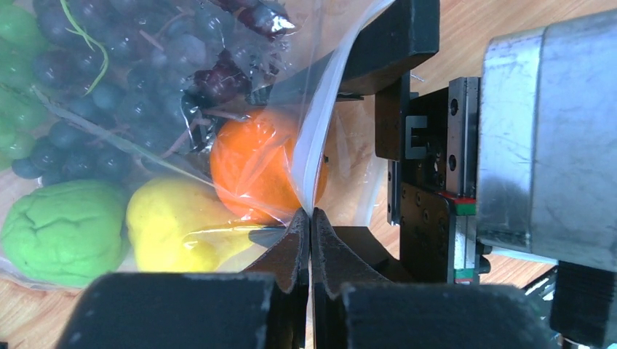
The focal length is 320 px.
How much distance lies between the spot at 89,312 and the spot at 174,209, point to point, in millimetres? A rough figure will do. 158 mm.
Please tell me the depth of the spot at 174,209 as seen from the camera. (Unit: millimetres) A rough figure will do. 177 mm.
What's the distance from my viewpoint to the spot at 263,43, in millimetres? A rough figure will do. 171 mm.
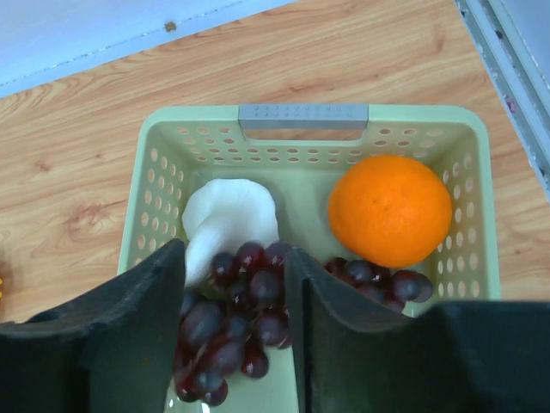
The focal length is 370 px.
How much distance lies between the spot at 374,306 and the spot at 80,91, point to point, in millimetres? A rough figure will do. 360 mm.
Please tell me the depth of the spot at 80,91 as seen from the camera. (Unit: millimetres) A rough figure will do. 343 mm.
What's the distance from my viewpoint to the spot at 419,275, in millimetres? A rough figure will do. 256 mm.
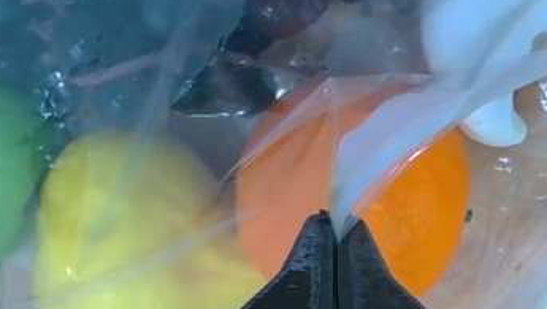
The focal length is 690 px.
How much distance lies between the spot at 224,176 and the spot at 443,259, point to point, in millimetres? A rough figure will do. 69 mm.
Please tell me the depth of the spot at 265,184 as seen from the camera. (Unit: millimetres) A rough figure will do. 193 mm.
What's the distance from my viewpoint to the spot at 443,259, in millimetres? A rough figure will do. 194 mm.
